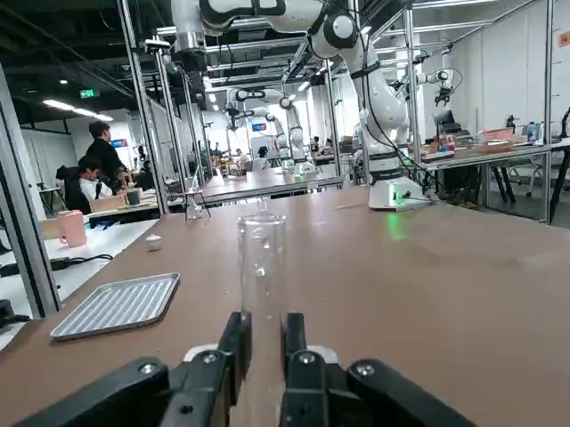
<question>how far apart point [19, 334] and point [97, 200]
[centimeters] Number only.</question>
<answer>223.1</answer>
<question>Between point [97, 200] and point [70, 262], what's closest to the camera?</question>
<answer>point [70, 262]</answer>
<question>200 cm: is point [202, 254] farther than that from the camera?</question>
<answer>No</answer>
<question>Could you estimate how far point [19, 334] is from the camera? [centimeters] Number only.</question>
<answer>65.4</answer>
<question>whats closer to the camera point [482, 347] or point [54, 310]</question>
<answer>point [482, 347]</answer>
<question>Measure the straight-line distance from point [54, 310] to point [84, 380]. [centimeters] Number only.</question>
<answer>32.1</answer>
